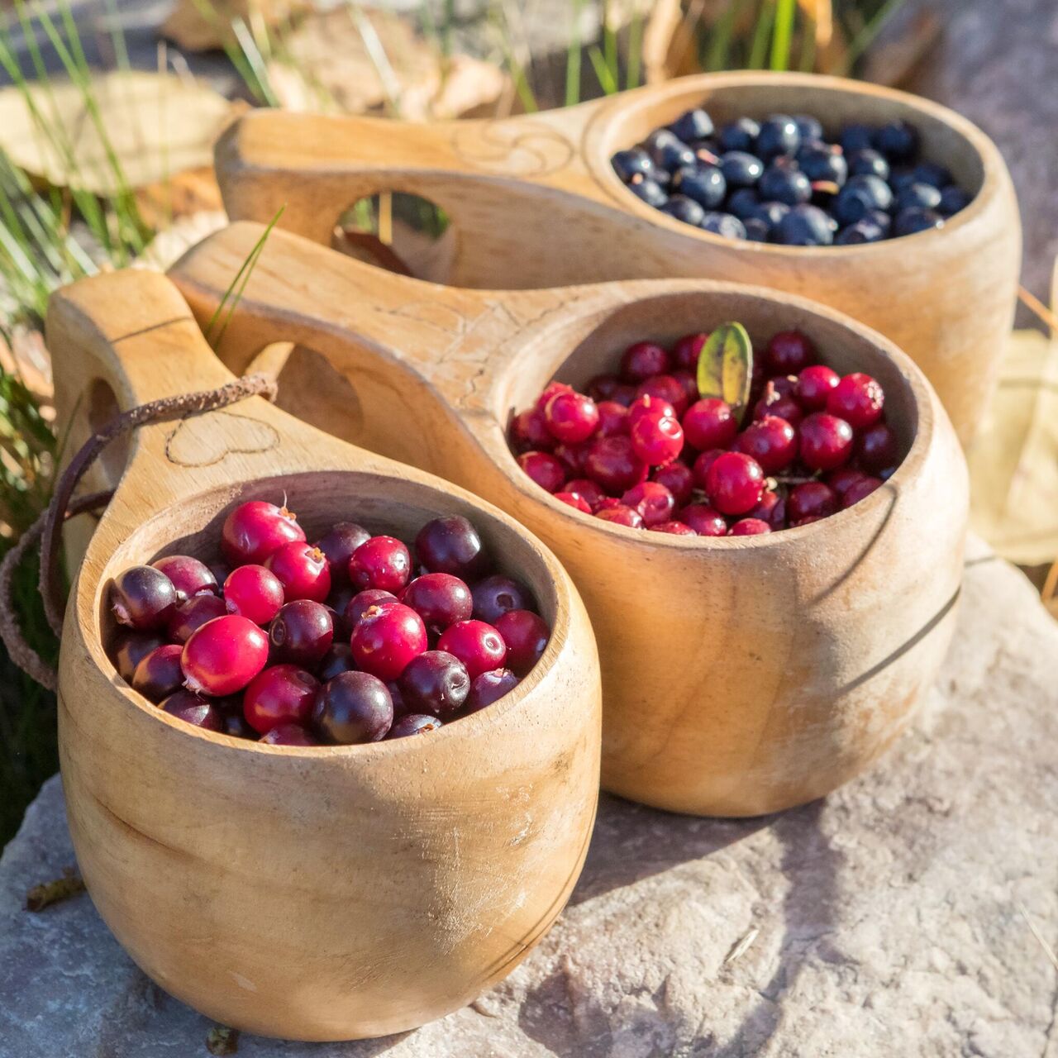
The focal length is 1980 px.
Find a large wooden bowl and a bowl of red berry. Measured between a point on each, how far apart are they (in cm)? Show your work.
Large wooden bowl: at (611, 231), depth ≈ 42.6 cm
Bowl of red berry: at (307, 706), depth ≈ 29.9 cm
Difference in the image plane ≈ 10.4 cm
Depth difference = 42.6 − 29.9 = 12.7 cm
Straight-line distance = √(difference in the image plane² + depth difference²) = √(10.4² + 12.7²) = 16.4 cm
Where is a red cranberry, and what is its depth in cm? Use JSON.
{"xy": [223, 655], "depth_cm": 29.8}
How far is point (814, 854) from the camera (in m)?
0.363
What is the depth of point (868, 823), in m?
0.370
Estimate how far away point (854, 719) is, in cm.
34.7
